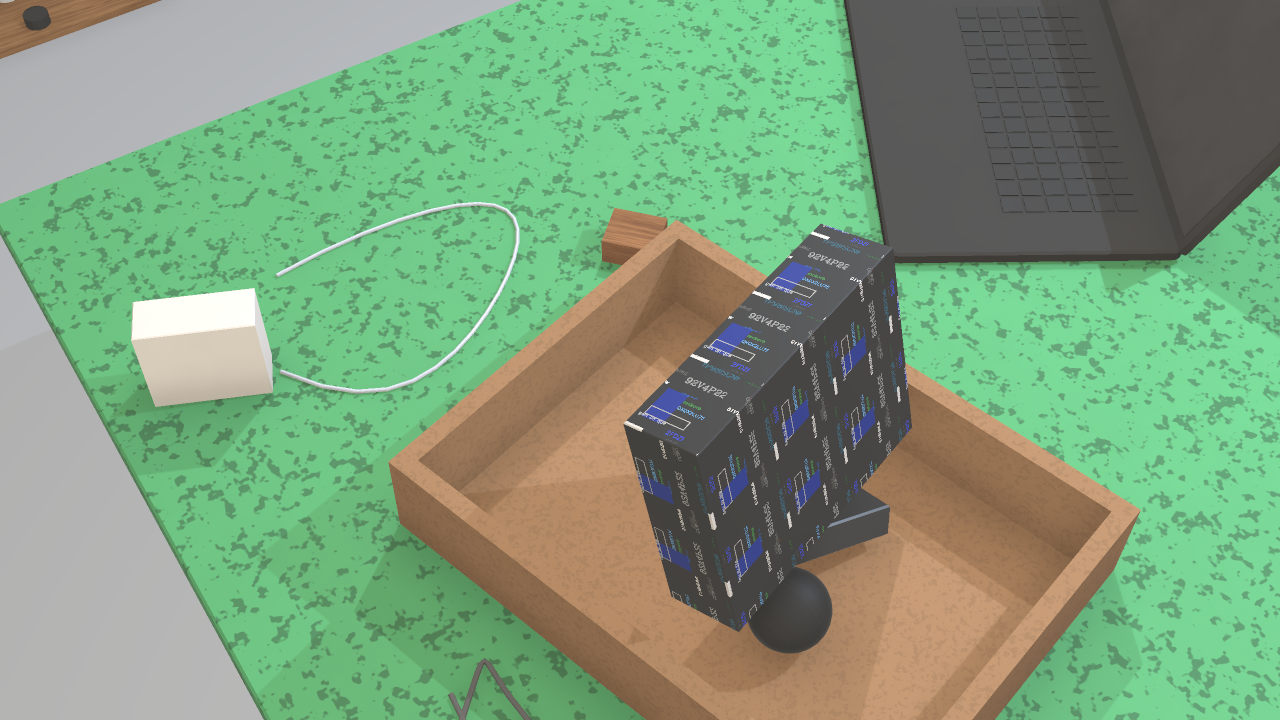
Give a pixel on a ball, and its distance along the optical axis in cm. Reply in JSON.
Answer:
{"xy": [794, 614], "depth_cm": 103.5}

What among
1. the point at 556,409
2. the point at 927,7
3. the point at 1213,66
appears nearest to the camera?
the point at 556,409

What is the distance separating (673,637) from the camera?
3.547ft

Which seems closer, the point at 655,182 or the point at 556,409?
the point at 556,409

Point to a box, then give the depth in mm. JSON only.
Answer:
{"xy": [202, 347], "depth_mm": 1159}

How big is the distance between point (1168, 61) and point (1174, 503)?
0.422 m

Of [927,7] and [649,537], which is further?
[927,7]

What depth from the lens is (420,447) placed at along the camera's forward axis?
1.089 metres

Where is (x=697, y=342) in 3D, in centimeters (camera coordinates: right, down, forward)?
(4.4, -1.3, 124.3)

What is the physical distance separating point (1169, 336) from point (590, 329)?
1.492 ft

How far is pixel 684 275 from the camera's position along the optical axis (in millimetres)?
1239

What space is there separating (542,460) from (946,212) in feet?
1.327

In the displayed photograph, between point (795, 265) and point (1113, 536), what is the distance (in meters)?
0.276

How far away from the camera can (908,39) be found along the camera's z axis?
1.458 m

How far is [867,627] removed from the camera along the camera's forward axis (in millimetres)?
1088

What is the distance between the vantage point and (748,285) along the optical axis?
1.188 metres

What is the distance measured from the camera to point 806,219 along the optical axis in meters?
1.331

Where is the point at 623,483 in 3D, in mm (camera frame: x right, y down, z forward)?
(-12, 89, 1159)

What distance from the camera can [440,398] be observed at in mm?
1210
